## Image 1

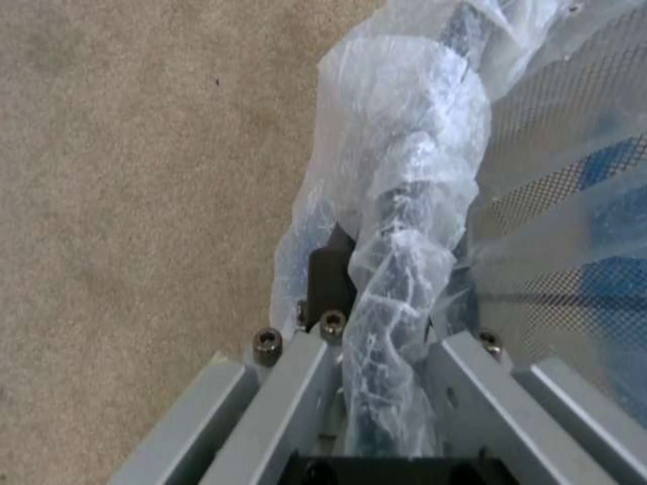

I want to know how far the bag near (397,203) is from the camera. 10.1 centimetres
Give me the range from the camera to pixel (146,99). 34.0 centimetres
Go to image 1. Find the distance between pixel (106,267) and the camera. 32.9 centimetres
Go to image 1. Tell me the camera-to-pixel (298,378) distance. 8.1 centimetres
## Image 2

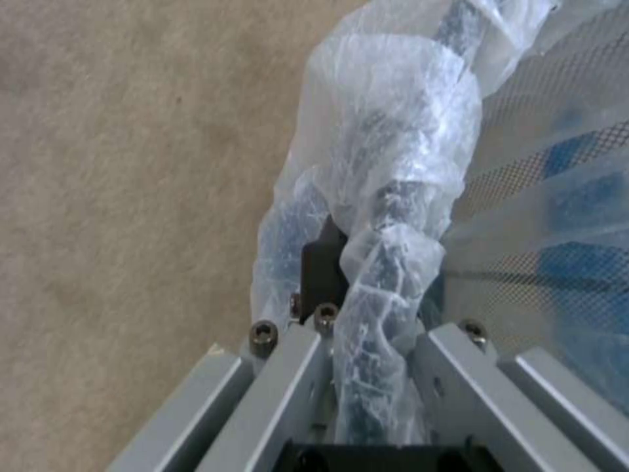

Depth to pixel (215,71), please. 36.6 centimetres
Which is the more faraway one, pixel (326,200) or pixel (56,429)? pixel (56,429)
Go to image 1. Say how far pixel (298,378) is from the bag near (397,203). 4.9 centimetres
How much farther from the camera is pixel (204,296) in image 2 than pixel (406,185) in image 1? 25.4 centimetres
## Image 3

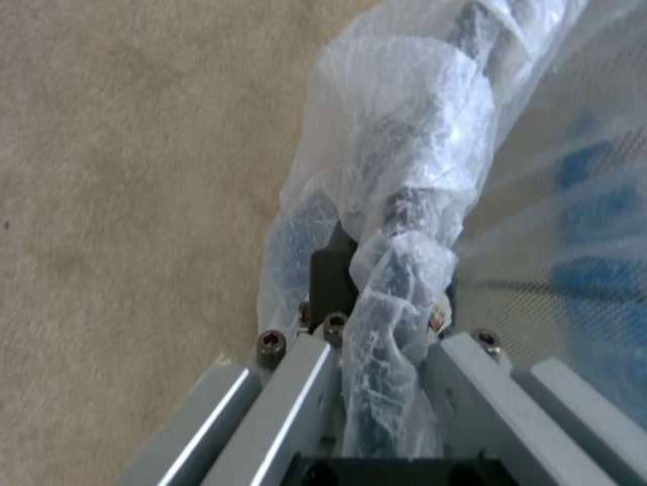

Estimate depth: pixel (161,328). 35.2 centimetres
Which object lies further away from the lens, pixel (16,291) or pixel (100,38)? pixel (100,38)
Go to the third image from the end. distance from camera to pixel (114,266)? 33.0 centimetres
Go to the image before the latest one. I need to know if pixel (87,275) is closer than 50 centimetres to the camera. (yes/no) yes
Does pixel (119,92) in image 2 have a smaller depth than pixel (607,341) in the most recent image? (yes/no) no
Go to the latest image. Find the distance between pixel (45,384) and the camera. 31.4 centimetres
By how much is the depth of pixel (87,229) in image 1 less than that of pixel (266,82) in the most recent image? 9.9 centimetres
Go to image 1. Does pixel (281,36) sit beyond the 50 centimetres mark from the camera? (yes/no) no
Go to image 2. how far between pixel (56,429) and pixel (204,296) 17.6 centimetres
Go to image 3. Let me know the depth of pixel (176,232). 36.7 centimetres
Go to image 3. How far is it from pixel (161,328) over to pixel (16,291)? 13.4 centimetres
